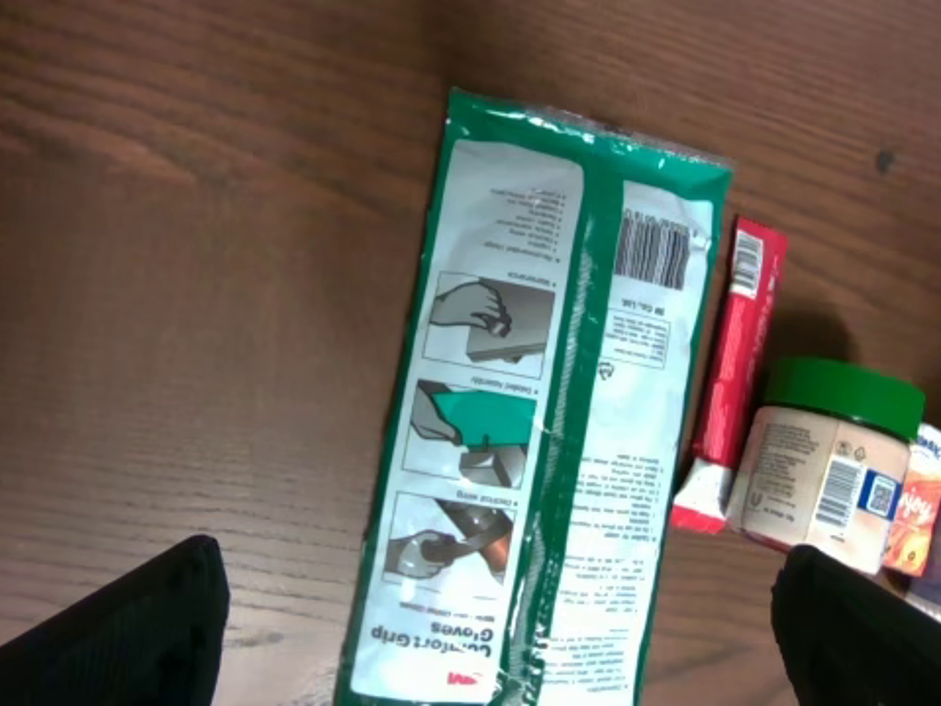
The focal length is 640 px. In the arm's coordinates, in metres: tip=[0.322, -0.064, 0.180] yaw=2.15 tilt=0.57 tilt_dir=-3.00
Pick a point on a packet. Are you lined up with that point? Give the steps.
Packet: pixel (500, 610)
Where the gripper would land: (392, 458)
Offset right in the image ≈ 0.047 m
Offset up in the image ≈ -0.065 m
Image right, in the arm's axes = (cos(yaw), sin(yaw)) = (cos(2.15), sin(2.15)) = (-0.547, 0.837)
Image up, in the arm's axes = (-sin(yaw), cos(yaw)) = (-0.837, -0.547)
Move = offset right · image right + offset up · image up = 0.047 · (-0.547, 0.837) + (-0.065) · (-0.837, -0.547) = (0.029, 0.075) m
Goal = tip + move = (0.322, -0.064) + (0.029, 0.075) = (0.351, 0.011) m
Length of the move = √(0.029² + 0.075²) = 0.080 m
Lined up (within 0.02 m)? 0.080 ≥ 0.02, so no
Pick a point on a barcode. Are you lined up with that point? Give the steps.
Barcode: pixel (653, 238)
Where the gripper would land: (392, 458)
Offset right in the image ≈ 0.116 m
Offset up in the image ≈ 0.099 m
Image right, in the arm's axes = (cos(yaw), sin(yaw)) = (cos(2.15), sin(2.15)) = (-0.547, 0.837)
Image up, in the arm's axes = (-sin(yaw), cos(yaw)) = (-0.837, -0.547)
Move = offset right · image right + offset up · image up = 0.116 · (-0.547, 0.837) + 0.099 · (-0.837, -0.547) = (-0.146, 0.043) m
Goal = tip + move = (0.322, -0.064) + (-0.146, 0.043) = (0.176, -0.021) m
Length of the move = √((-0.146)² + 0.043²) = 0.152 m
Lined up (within 0.02 m)? 0.152 ≥ 0.02, so no
